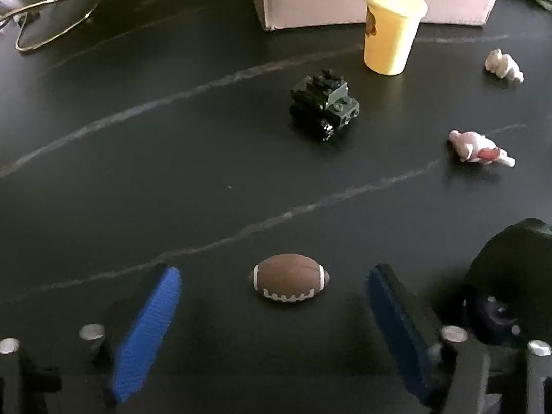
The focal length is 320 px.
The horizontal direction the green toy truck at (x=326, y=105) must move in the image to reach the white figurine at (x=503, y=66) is right.
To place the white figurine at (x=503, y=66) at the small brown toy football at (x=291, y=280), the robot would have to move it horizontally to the left in the image.
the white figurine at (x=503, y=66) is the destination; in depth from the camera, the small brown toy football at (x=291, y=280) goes farther
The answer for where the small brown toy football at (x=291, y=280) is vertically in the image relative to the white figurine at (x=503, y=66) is down.
